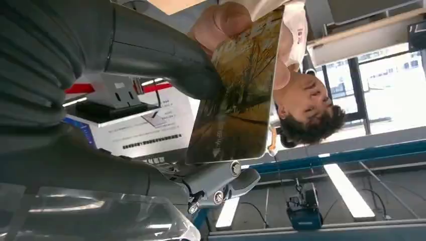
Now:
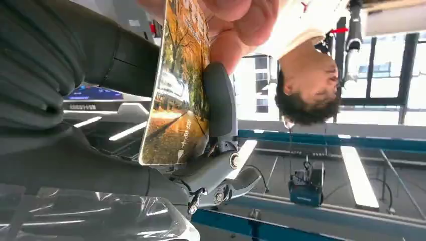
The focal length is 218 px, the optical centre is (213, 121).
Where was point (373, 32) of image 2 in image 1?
[321, 61]
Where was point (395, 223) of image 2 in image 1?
[393, 228]
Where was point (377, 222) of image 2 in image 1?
[378, 231]
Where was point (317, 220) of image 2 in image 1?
out of view
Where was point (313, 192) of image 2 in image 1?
[312, 214]
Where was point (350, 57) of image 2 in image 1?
hidden
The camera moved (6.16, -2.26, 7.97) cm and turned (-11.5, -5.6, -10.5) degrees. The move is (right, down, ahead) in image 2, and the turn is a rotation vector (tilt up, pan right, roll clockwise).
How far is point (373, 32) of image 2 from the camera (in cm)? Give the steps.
Match in image 1: (321, 61)
Lens distortion: small
Without the rotation = (321, 61) rotated by (11.5, 5.6, 10.5) degrees = (373, 32)
Parallax in x = 373 − 373 = 0 px, too small to triangulate
Depth ≈ 217.6 cm
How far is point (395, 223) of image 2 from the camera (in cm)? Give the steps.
Match in image 1: (393, 228)
Lens distortion: small
Without the rotation = (393, 228) rotated by (11.5, 5.6, 10.5) degrees = (394, 216)
Parallax in y = 216 − 223 = -7 px, too small to triangulate
Depth ≈ 179.0 cm
